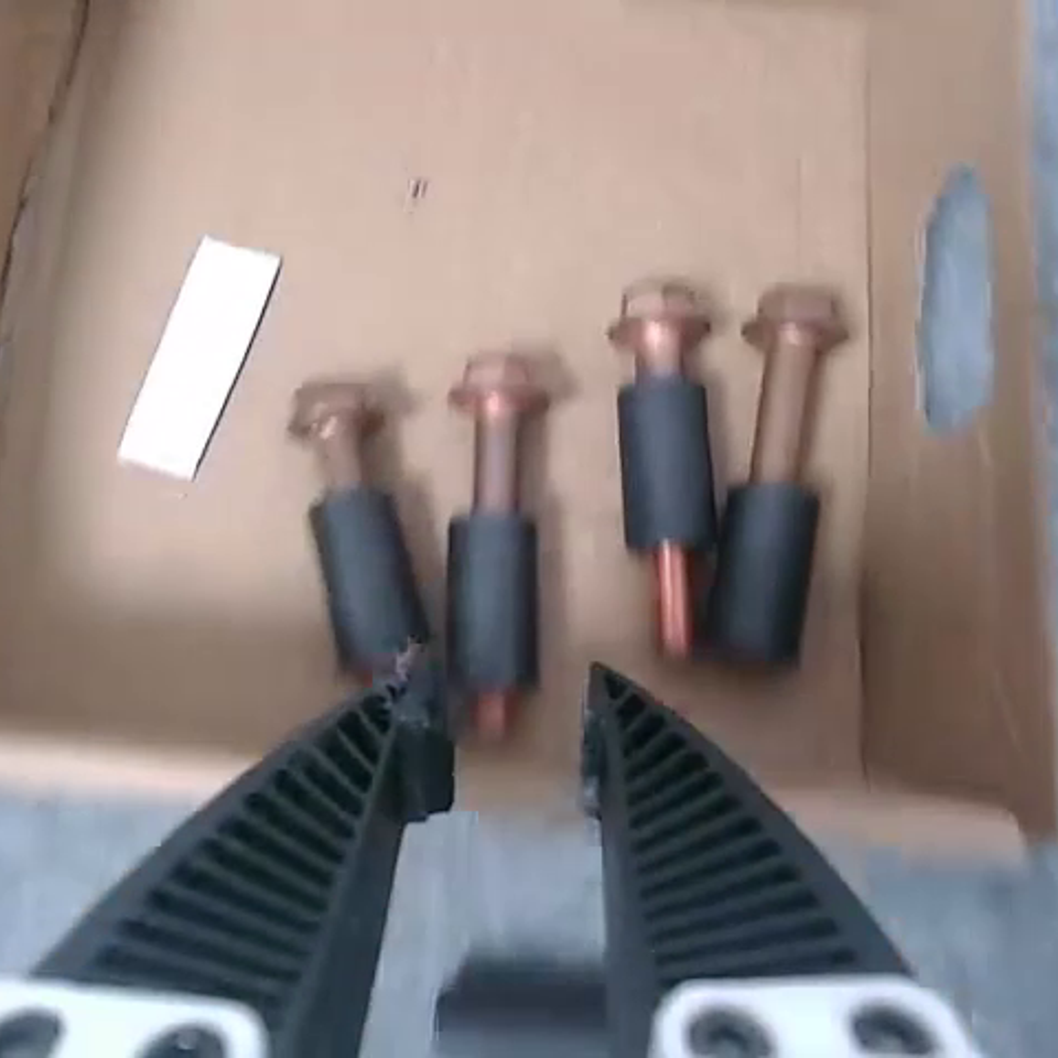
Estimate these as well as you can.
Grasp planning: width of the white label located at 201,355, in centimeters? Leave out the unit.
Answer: 1.9
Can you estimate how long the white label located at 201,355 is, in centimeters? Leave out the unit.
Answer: 5.3
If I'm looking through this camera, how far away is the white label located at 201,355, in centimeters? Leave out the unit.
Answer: 21.4
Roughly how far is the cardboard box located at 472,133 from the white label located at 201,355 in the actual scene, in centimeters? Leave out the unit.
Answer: 7.9
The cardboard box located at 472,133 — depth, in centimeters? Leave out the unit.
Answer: 22.5
